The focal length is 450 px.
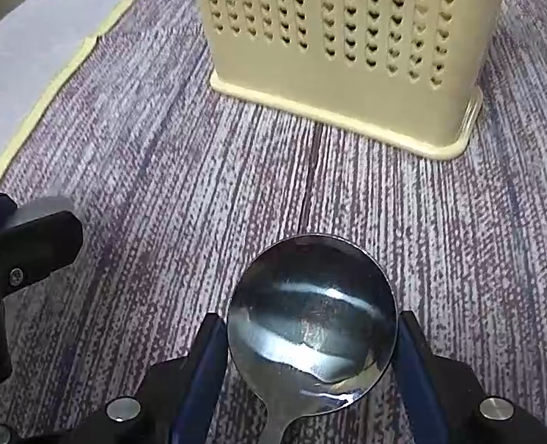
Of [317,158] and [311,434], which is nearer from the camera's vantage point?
[311,434]

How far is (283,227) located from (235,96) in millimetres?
85

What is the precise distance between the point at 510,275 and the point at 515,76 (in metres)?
0.130

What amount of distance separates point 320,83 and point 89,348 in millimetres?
143

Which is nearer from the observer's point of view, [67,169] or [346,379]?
[346,379]

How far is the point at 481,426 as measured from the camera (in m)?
0.070

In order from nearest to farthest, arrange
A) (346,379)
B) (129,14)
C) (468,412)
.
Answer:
(468,412) < (346,379) < (129,14)

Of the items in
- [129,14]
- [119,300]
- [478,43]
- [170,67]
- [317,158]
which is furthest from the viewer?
[129,14]

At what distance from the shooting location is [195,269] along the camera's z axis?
164 mm

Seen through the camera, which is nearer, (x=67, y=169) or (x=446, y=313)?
(x=446, y=313)

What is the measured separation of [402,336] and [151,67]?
213 mm

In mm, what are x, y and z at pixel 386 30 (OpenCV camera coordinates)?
(40, -70, 151)

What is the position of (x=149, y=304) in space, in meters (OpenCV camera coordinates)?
(-0.045, 0.030, 0.157)

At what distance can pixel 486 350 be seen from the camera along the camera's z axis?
132mm

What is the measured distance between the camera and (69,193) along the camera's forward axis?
196 millimetres

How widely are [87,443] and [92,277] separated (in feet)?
0.349

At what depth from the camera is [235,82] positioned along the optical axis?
0.219 meters

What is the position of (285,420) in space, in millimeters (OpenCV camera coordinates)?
(3, 54, 115)

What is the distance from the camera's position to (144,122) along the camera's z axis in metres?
0.218

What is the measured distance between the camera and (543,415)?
4.54 inches

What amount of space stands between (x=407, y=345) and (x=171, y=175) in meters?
0.130

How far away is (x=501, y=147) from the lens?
0.604ft

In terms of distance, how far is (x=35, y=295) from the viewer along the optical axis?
0.538ft
